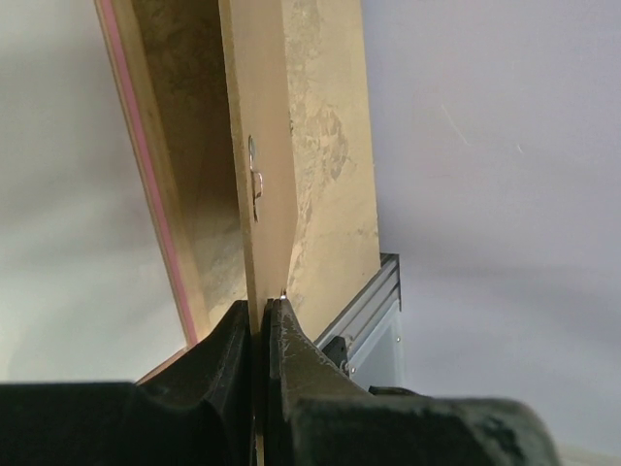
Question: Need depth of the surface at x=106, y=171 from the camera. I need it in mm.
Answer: About 239mm.

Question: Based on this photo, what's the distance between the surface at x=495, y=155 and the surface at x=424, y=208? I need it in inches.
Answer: About 4.6in.

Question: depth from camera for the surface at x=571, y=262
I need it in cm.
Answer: About 52.4cm.

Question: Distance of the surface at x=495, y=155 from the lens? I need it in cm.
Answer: About 52.6cm.

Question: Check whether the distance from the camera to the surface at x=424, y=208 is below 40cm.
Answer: No.

